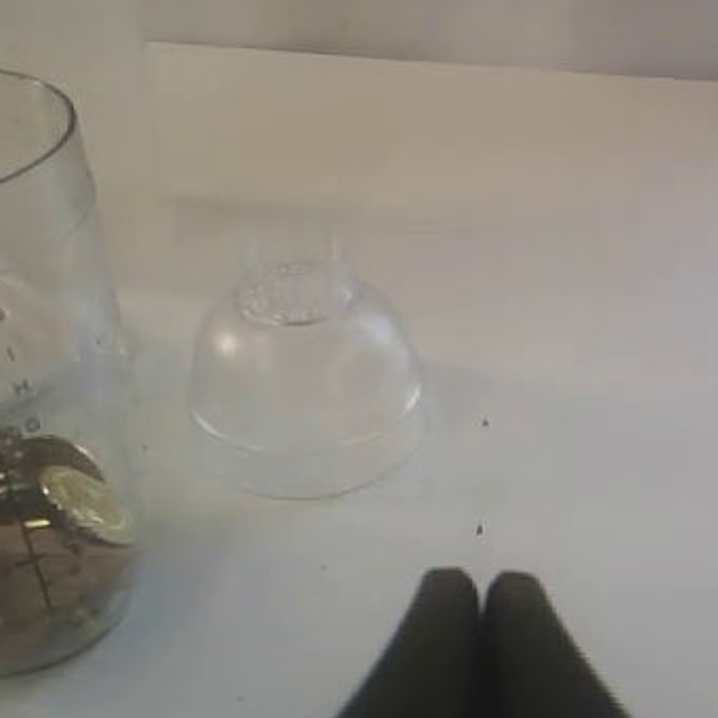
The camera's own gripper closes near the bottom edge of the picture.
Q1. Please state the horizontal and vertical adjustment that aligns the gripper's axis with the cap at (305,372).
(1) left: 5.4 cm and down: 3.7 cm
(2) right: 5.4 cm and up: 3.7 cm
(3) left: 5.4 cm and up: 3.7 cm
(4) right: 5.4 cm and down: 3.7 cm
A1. 1

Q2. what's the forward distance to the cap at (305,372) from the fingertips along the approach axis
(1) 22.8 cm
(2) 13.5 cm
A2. 1

